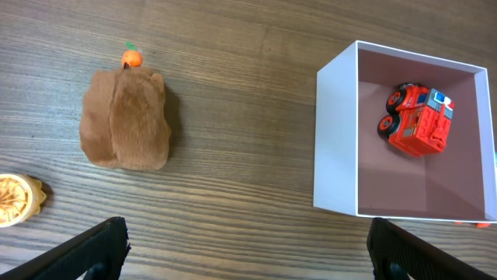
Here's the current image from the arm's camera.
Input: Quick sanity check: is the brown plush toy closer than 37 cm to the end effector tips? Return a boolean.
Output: true
